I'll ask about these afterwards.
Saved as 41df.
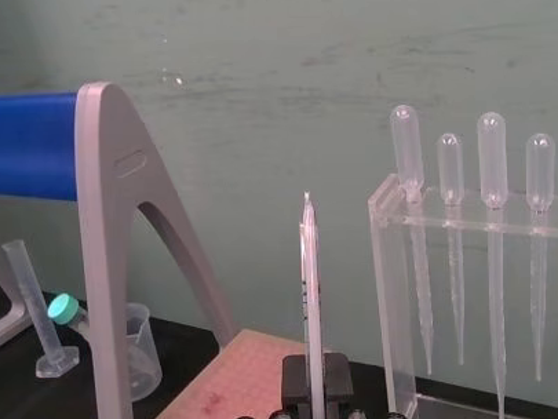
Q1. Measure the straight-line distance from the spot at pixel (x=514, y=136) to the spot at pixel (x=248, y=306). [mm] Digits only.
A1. 496

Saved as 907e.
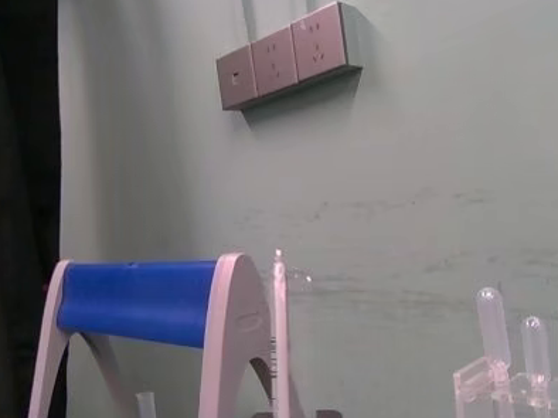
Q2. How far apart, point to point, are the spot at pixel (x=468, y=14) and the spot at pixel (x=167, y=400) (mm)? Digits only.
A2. 927

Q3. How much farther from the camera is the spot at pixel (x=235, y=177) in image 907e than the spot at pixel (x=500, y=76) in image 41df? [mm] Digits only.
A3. 421

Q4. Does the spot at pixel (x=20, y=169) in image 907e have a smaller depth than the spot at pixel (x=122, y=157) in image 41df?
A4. no

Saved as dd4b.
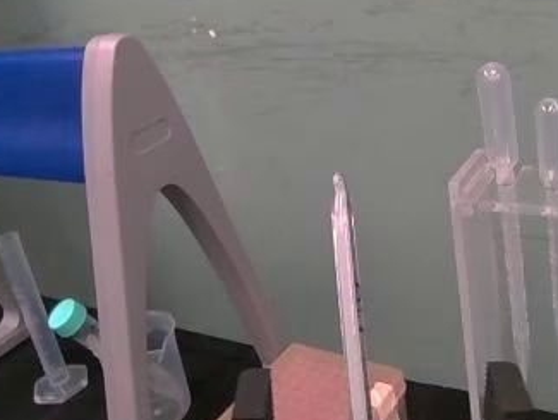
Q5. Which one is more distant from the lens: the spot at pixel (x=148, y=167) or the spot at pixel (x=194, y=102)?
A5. spot at pixel (x=194, y=102)

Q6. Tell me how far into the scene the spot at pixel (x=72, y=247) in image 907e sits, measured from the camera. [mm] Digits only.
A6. 1422

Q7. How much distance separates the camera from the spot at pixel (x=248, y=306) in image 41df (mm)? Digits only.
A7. 890

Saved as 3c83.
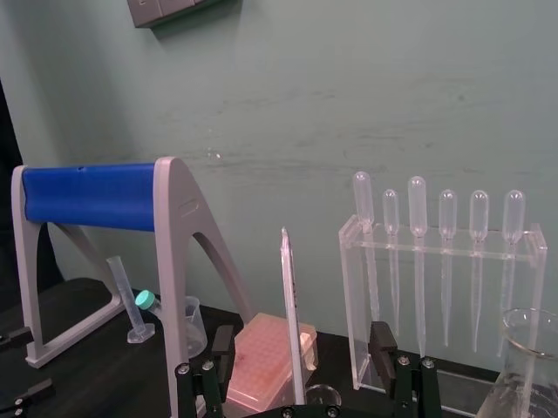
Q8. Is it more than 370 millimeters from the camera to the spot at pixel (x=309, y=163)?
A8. yes

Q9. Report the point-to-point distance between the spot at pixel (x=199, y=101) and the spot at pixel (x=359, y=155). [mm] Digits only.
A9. 370

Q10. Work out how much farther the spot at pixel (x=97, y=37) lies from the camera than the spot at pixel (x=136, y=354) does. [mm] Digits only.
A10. 337

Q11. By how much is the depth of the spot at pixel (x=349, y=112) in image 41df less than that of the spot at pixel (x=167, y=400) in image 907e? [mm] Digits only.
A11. 508

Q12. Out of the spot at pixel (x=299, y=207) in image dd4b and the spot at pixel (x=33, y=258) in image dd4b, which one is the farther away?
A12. spot at pixel (x=33, y=258) in image dd4b

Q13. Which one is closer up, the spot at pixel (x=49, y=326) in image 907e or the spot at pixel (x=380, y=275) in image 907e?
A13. spot at pixel (x=49, y=326) in image 907e

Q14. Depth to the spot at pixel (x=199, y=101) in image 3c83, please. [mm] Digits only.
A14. 749

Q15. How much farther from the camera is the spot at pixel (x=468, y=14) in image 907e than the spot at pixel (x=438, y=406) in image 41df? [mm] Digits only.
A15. 265

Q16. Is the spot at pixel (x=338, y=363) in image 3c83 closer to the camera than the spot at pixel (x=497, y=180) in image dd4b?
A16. no

